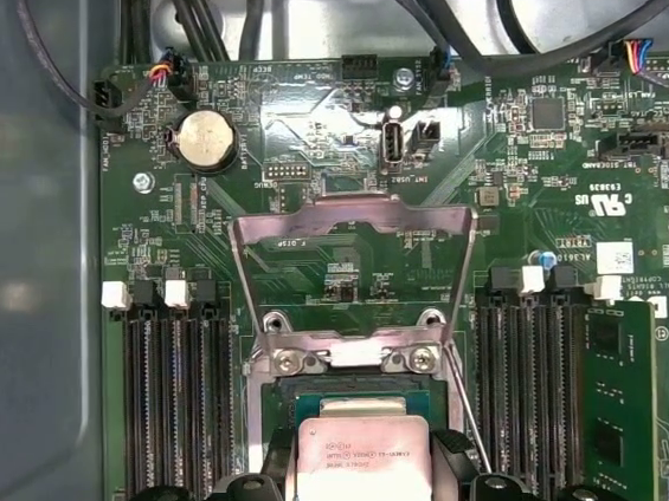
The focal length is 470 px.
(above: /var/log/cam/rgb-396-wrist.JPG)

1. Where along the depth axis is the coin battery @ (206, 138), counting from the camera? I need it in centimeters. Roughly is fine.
16
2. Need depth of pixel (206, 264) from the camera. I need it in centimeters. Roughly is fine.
17
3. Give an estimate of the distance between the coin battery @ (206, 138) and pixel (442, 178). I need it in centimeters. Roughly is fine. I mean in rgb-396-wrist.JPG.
8
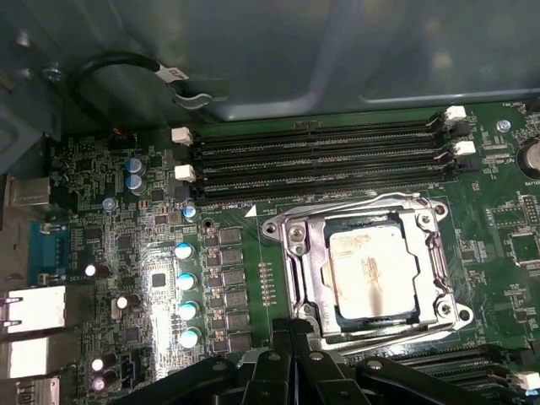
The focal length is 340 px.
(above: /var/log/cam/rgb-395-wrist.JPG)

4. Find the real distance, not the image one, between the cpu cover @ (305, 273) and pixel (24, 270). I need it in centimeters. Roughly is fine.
13
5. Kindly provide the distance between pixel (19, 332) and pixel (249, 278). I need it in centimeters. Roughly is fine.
10
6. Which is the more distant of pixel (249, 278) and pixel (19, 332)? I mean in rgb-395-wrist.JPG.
pixel (249, 278)
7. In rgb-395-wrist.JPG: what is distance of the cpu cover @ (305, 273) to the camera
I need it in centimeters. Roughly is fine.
17
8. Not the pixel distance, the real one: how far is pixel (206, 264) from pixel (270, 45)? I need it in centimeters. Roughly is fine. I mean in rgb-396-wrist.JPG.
9
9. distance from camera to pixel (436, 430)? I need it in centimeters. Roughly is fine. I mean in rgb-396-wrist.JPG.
15
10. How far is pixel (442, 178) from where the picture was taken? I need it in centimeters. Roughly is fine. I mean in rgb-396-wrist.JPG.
17
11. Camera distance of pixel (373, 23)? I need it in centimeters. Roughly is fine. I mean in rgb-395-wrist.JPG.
13
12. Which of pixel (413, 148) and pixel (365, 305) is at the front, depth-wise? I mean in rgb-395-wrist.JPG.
pixel (365, 305)
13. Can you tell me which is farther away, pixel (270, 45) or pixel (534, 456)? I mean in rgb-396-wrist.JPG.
pixel (270, 45)
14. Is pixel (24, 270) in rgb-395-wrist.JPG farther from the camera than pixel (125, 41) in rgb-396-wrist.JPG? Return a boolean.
False
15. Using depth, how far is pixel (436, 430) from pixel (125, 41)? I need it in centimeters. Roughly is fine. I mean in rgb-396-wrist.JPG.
19
